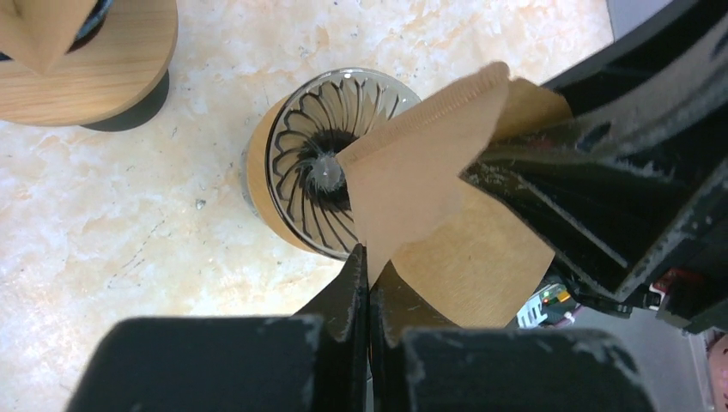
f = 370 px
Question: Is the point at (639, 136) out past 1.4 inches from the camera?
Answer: yep

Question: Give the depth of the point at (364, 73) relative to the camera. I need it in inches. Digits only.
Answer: 8.3

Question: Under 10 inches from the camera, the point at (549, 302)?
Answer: nope

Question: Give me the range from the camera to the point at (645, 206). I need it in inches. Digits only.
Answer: 3.9

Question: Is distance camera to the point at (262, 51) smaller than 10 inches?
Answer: nope

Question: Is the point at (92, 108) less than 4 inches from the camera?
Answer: nope

